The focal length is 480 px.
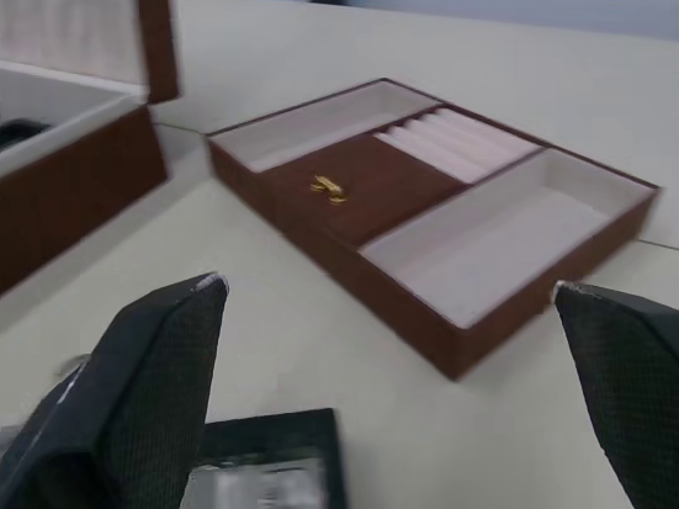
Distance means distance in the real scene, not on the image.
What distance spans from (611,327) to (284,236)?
0.655ft

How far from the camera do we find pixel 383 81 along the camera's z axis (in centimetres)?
37.1

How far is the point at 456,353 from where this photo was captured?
18.0 cm

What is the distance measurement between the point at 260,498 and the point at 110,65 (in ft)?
0.95

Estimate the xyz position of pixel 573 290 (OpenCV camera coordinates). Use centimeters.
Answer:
(4.6, 0.7, 9.4)

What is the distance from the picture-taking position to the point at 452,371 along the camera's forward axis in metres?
0.18

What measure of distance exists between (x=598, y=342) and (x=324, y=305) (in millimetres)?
147

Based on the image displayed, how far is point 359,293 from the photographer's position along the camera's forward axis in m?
0.22

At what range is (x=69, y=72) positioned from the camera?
337 millimetres

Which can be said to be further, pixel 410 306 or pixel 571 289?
pixel 410 306

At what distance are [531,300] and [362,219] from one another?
83mm

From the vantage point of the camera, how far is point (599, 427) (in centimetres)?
8.5

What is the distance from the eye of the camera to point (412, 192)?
245 mm

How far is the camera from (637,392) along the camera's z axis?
73mm

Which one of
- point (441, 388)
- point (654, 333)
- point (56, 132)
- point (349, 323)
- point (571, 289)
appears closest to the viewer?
point (654, 333)

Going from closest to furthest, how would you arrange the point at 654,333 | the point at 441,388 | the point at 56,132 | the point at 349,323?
the point at 654,333 < the point at 441,388 < the point at 349,323 < the point at 56,132

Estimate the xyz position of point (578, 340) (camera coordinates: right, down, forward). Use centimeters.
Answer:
(4.7, 1.7, 9.3)

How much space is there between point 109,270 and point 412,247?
0.15 metres

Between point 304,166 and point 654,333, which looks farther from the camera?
point 304,166

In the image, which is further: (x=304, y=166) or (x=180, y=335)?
(x=304, y=166)

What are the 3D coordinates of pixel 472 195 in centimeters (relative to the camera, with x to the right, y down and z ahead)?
(6.9, -3.1, 24.9)

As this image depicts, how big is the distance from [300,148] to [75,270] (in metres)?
0.15

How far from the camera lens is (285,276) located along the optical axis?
9.39 inches
